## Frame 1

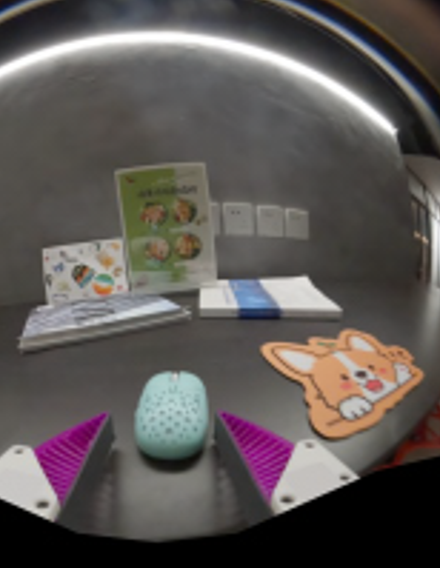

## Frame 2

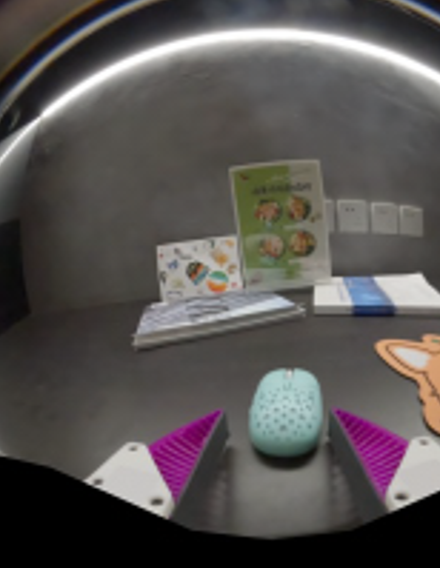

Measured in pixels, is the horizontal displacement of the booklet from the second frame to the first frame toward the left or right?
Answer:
Left.
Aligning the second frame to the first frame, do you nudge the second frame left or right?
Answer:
Left.
